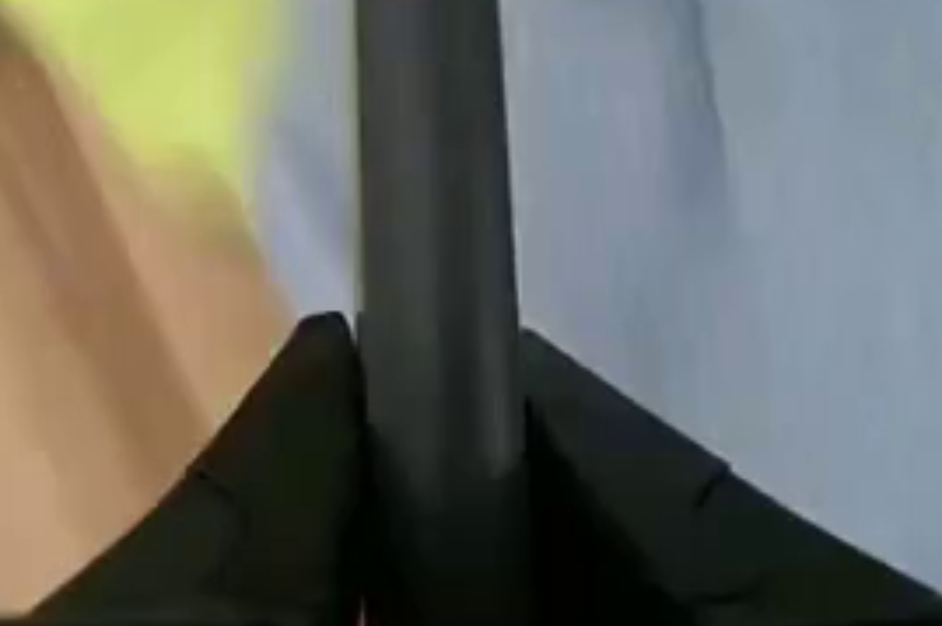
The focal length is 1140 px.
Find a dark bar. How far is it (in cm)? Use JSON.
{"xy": [439, 326], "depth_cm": 8.3}
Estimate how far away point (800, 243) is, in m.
0.195
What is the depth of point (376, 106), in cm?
9.1
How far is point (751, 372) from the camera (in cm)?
19.4
